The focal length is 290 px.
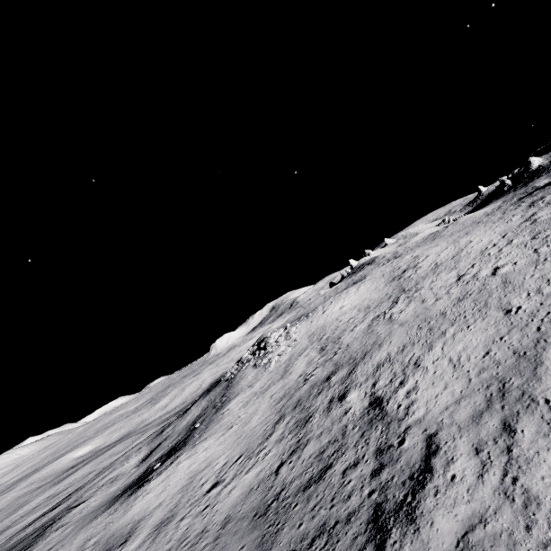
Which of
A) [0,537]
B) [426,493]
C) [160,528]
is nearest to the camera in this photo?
[426,493]

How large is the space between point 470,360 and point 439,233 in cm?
4604

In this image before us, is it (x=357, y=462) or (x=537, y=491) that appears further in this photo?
(x=357, y=462)

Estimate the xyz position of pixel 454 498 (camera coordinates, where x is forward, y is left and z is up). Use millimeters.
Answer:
(9198, -5720, -7148)

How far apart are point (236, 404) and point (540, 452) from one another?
2652cm

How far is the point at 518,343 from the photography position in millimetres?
14389

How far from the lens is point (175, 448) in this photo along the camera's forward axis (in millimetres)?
31143

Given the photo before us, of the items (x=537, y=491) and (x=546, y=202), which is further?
(x=546, y=202)

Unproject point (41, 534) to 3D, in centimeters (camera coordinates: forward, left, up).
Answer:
(2800, 2278, -2531)

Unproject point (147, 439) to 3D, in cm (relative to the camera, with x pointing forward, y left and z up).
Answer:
(5619, 2495, -3212)

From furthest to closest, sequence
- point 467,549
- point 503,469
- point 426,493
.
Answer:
point 426,493, point 503,469, point 467,549

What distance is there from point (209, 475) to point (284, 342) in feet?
66.1

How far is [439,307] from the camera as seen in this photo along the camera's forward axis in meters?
23.1

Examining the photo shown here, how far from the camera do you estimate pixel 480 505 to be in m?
8.57

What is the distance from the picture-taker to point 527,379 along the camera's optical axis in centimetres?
1202

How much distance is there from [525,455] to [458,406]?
3739 mm

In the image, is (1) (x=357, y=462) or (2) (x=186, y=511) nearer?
(1) (x=357, y=462)

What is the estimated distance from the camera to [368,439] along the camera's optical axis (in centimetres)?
1438

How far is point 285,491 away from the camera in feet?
46.9

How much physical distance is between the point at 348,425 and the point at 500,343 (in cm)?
923

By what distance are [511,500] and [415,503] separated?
2845 mm

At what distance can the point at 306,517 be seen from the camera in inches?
468

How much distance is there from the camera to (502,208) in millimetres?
42617
